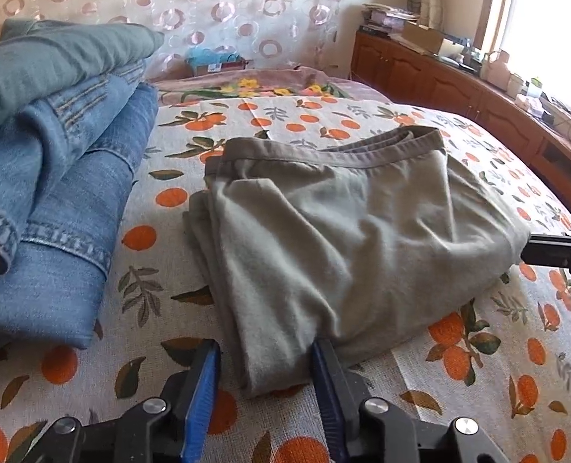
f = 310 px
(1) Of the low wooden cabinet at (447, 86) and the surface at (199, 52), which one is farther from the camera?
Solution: The surface at (199, 52)
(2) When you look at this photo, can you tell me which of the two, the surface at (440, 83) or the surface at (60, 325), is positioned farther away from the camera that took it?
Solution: The surface at (440, 83)
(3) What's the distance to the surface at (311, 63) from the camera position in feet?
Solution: 6.2 feet
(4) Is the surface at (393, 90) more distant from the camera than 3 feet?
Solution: Yes
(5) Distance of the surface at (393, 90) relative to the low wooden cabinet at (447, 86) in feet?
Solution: 1.4 feet
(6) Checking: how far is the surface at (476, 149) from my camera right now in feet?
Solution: 1.1 feet
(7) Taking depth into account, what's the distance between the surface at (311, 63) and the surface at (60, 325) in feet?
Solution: 7.1 feet
